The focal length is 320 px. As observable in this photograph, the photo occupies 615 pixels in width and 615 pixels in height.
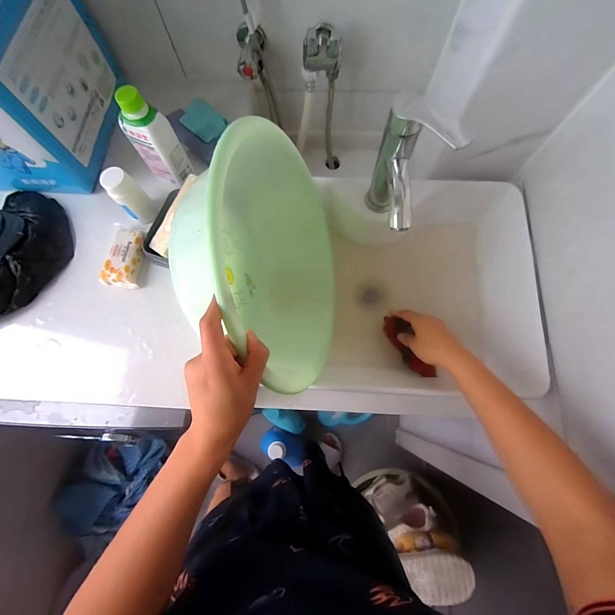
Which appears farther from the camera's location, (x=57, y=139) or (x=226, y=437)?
(x=57, y=139)

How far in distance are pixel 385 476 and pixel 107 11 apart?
1309 mm

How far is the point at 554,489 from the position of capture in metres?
0.296

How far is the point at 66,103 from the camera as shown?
0.464 m

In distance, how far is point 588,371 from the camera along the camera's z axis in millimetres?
415

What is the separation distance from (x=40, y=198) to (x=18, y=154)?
0.091 m

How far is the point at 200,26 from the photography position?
55.4 centimetres

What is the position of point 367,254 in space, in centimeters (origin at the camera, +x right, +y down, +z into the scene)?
(11.1, -9.9, 58.7)

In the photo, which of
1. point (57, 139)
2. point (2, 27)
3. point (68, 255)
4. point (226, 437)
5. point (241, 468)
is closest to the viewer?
point (226, 437)

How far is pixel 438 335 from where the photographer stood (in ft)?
1.537

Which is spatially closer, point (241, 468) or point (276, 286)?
point (276, 286)

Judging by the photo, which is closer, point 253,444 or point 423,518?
point 423,518

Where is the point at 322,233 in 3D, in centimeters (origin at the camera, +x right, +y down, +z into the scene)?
(2.7, -12.8, 54.8)

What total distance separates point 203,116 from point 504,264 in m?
0.569

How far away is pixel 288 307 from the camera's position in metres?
0.556

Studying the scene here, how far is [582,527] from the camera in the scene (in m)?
0.267

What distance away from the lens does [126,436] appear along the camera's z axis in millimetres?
534

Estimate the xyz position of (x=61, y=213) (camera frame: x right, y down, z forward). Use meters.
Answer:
(-0.395, -0.151, 0.507)

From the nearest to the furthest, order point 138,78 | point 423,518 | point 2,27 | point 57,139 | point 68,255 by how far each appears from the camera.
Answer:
point 2,27 < point 57,139 < point 68,255 < point 138,78 < point 423,518

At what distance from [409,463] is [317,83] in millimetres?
1193

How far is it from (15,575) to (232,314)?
122.2cm

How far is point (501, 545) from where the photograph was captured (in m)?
0.869

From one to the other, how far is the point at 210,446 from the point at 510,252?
53.8 centimetres
